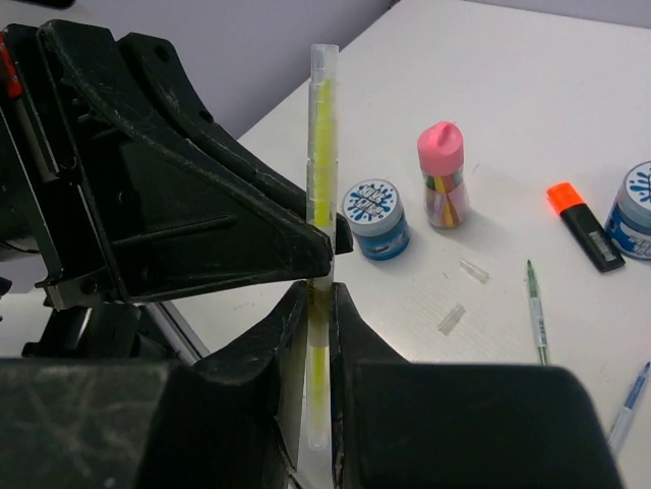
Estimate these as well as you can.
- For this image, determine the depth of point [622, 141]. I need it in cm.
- 45.0 centimeters
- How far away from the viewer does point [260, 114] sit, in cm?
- 73.8 centimeters
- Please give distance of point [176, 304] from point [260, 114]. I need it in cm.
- 39.2 centimeters
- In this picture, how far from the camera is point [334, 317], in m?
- 0.108 meters
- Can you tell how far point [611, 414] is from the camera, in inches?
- 12.4 inches
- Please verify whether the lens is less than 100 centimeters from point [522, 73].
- yes
